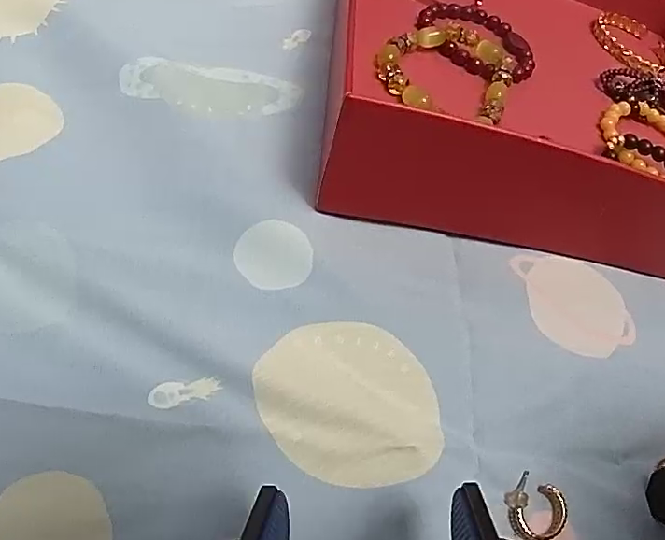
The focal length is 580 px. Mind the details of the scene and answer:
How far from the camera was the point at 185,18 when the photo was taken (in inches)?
9.75

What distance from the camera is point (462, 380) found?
0.167 m

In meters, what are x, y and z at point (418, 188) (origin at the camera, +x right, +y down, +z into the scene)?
(0.027, -0.026, 0.179)

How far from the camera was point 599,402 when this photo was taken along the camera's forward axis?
0.171 m

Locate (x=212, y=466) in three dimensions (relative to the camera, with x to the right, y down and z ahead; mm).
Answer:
(-32, 50, 140)

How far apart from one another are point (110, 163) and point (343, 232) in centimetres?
8.6

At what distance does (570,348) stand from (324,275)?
0.086 metres

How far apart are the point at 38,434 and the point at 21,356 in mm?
25

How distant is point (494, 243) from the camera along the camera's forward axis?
0.201 meters

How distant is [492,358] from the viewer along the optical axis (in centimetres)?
17.3

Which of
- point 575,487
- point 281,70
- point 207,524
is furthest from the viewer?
point 281,70

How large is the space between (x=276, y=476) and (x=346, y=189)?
0.295ft

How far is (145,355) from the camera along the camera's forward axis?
15.4cm

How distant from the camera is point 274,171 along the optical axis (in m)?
0.200

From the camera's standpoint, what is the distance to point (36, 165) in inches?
7.29

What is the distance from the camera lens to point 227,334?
0.531 feet

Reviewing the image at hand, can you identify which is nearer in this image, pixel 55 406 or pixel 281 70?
pixel 55 406

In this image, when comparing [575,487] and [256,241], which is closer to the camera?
[575,487]

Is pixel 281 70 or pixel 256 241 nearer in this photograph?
pixel 256 241

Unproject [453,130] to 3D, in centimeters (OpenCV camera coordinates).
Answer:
(3.4, -4.0, 15.9)

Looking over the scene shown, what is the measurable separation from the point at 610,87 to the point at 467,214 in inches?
6.38

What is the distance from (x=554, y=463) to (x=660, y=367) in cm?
6.5

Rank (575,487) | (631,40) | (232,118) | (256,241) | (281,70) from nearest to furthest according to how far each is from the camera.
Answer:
(575,487) → (256,241) → (232,118) → (281,70) → (631,40)
